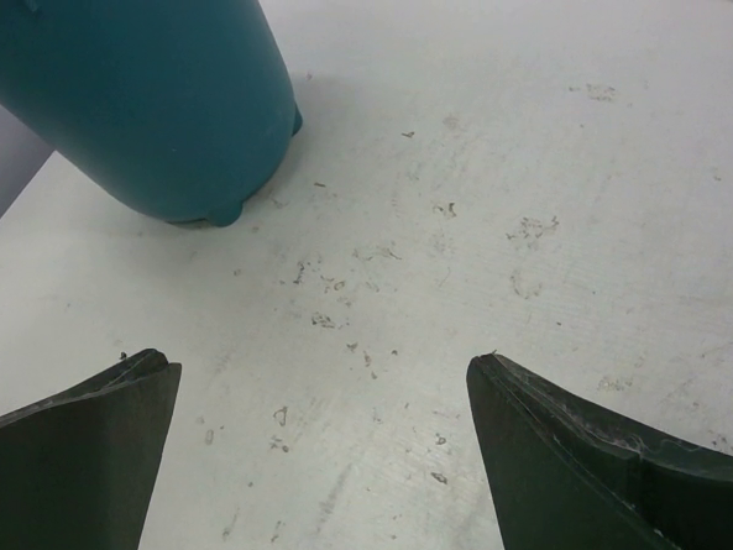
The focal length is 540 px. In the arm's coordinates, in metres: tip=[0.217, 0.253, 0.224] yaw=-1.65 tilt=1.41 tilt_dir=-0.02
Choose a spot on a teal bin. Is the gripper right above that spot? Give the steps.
Teal bin: pixel (144, 80)
Spot straight below the gripper: (447, 496)
Error right in the picture ≈ -0.147 m
Error up in the picture ≈ 0.243 m
Picture right, in the arm's axes = (cos(yaw), sin(yaw)) = (cos(-1.65), sin(-1.65)) = (-0.079, -0.997)
Picture up, in the arm's axes = (-sin(yaw), cos(yaw)) = (0.997, -0.079)
Move = error right × picture right + error up × picture up = -0.147 × (-0.079, -0.997) + 0.243 × (0.997, -0.079) = (0.254, 0.127) m
Goal = tip + move = (0.217, 0.253) + (0.254, 0.127) = (0.471, 0.380) m
Distance to move = √(0.254² + 0.127²) = 0.284 m
Lined up (within 0.02 m)? 0.284 ≥ 0.02, so no
